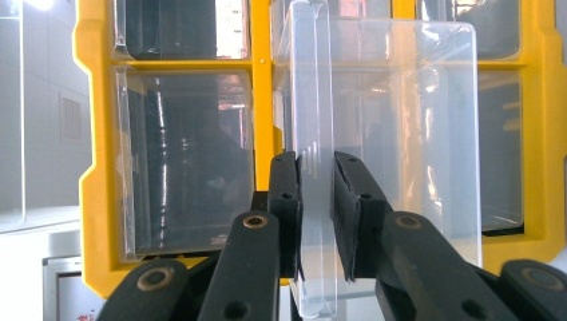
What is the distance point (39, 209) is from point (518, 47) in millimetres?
1830

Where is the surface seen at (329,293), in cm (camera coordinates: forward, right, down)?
(8.8, 1.4, 4.0)

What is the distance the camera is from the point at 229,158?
0.612 ft

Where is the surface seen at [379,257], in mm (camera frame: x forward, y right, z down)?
(77, 25, 26)

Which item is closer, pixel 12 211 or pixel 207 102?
pixel 207 102

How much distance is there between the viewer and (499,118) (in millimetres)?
205

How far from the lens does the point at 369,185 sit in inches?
3.21

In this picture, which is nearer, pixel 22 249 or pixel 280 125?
pixel 280 125

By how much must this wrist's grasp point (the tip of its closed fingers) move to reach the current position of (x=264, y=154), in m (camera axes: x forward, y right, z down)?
(0.067, -0.022, -0.011)

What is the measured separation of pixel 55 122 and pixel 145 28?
1.592 metres

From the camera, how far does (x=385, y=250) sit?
0.070 metres

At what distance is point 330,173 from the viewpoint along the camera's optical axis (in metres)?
0.091

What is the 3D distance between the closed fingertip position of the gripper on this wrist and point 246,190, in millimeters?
82

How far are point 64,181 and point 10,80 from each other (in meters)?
0.538

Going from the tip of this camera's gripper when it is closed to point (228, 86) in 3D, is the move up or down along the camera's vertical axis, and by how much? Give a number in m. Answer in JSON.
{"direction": "up", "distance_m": 0.055}

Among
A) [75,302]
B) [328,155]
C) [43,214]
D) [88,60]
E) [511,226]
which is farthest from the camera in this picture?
[43,214]

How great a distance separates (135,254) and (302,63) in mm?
150

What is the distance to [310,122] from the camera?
0.091 metres

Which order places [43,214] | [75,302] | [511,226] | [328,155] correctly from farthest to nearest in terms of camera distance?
[43,214]
[75,302]
[511,226]
[328,155]

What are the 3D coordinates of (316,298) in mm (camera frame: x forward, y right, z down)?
(88, 10, 42)

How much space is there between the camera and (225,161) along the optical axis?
0.611 ft

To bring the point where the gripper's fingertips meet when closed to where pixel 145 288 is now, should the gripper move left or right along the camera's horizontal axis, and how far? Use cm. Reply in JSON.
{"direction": "left", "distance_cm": 3.6}

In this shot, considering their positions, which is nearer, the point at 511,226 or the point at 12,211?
the point at 511,226

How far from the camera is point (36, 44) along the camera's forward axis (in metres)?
1.378

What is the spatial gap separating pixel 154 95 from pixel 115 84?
0.022 meters

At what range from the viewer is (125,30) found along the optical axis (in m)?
0.169

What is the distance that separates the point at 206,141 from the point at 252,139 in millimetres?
29
